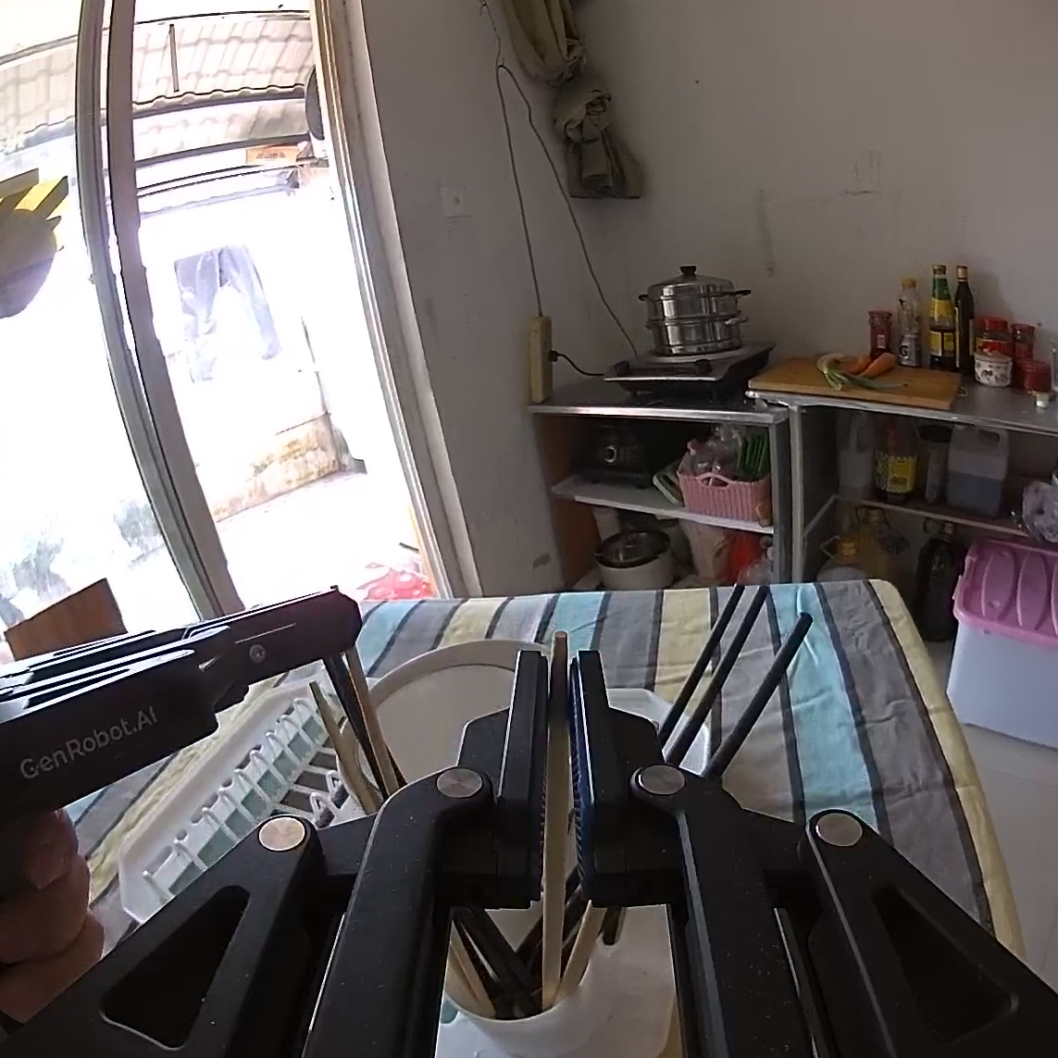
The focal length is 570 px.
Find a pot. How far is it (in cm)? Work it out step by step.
Location: (629, 558)
Opposite edges: (596, 560), (672, 560)
Size in the image = 672 − 596 = 76 px
Real size ≈ 22.4 cm
Distance from the camera = focal length × real size ÷ size in the image = 570 × 22.4 ÷ 76 = 168.0 cm
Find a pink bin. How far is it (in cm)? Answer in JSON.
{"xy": [1026, 641], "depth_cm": 81.1}
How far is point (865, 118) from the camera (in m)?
1.006
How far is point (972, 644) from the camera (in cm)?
92.0
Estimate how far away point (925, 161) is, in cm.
95.9
